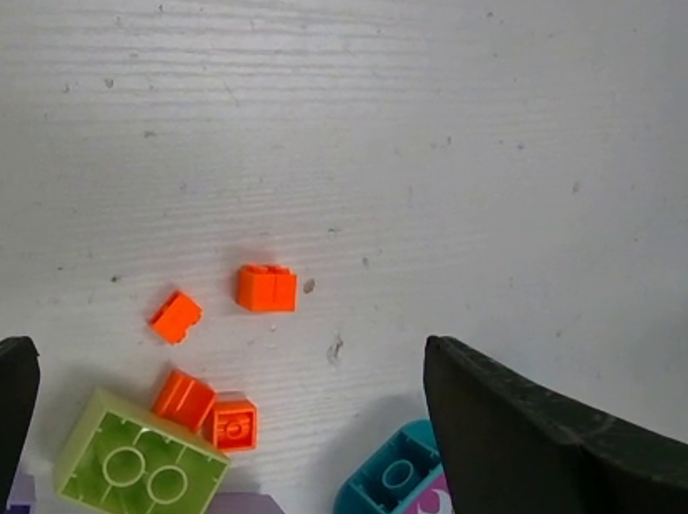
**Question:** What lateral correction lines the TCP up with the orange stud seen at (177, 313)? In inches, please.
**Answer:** left 0.7 in

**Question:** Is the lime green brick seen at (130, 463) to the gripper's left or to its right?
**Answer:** left

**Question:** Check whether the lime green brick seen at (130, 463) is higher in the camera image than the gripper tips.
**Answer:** no

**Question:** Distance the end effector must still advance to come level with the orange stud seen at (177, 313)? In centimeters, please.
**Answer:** about 4.8 cm

